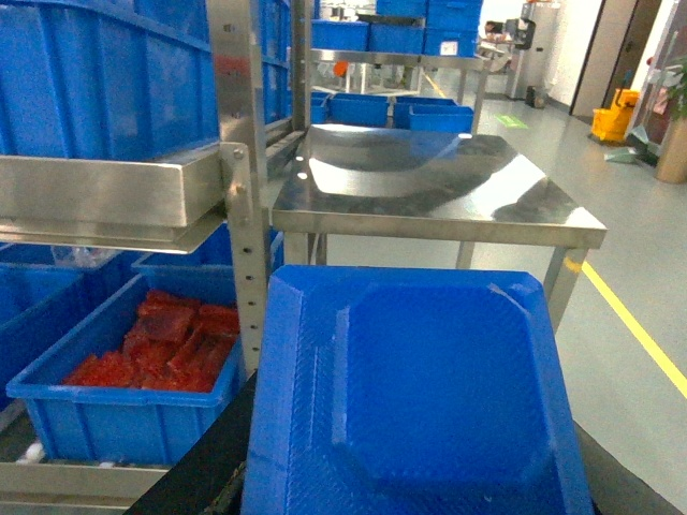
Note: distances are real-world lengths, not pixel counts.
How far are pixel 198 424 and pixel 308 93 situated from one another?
0.865m

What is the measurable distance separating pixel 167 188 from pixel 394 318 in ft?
1.512

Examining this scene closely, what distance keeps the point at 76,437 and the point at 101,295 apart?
526mm

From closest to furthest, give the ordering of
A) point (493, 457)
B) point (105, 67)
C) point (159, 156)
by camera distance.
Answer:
1. point (493, 457)
2. point (105, 67)
3. point (159, 156)

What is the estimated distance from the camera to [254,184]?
1.982ft

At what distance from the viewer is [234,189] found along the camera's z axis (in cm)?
60.2

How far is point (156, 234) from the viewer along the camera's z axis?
0.503m

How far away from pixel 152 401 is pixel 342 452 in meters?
0.741

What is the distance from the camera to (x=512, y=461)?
60mm

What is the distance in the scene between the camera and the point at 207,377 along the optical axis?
0.888 m

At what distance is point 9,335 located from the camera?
2.839ft

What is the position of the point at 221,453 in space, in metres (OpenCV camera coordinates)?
(-0.020, 0.028, 0.066)

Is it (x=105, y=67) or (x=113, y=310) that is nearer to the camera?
(x=105, y=67)

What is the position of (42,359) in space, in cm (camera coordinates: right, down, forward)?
(-55.5, 16.4, 77.0)

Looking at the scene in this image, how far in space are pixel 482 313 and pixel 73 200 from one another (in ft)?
1.708

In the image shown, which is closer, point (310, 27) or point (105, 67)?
point (105, 67)

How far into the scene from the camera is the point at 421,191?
2.704 feet

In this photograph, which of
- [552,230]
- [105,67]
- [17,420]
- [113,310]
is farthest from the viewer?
[113,310]

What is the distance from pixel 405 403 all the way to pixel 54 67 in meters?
0.515

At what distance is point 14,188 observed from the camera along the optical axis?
45.9 cm

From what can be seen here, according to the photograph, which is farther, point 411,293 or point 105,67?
point 105,67

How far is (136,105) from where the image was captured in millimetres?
526

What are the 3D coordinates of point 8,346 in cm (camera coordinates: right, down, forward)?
(-69.3, 15.6, 86.7)
